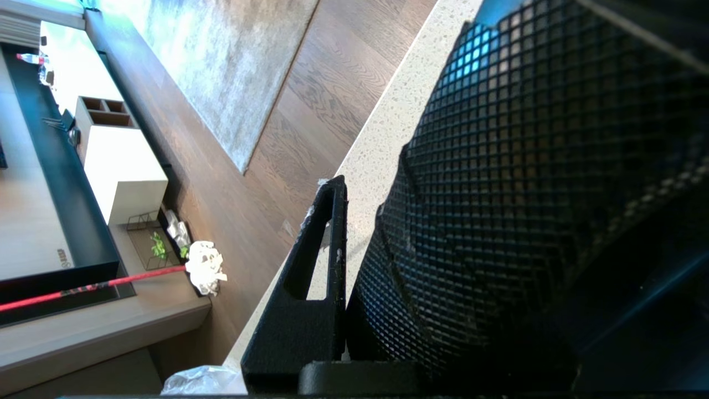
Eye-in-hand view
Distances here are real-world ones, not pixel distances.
need distance the spot at pixel column 46, row 149 to the spot at pixel column 56, row 111 -> 56 cm
Looking at this photo, is the spot at pixel column 403, row 28 or the spot at pixel column 203, row 256 farther from where the picture was taken? -> the spot at pixel column 203, row 256
From where this photo was taken, how far away is the spot at pixel column 270, row 235? -> 198 cm
Which sits closer to the camera, the spot at pixel column 56, row 111 or the spot at pixel column 302, row 169, in this frame? -> the spot at pixel column 302, row 169
Between the spot at pixel column 403, row 28 and the spot at pixel column 198, row 349, how far is it? -> 262 cm
What distance separates the spot at pixel column 198, row 349 from the camera? -> 270 cm
Depth estimate for the spot at pixel column 46, row 149, please. -> 274 cm
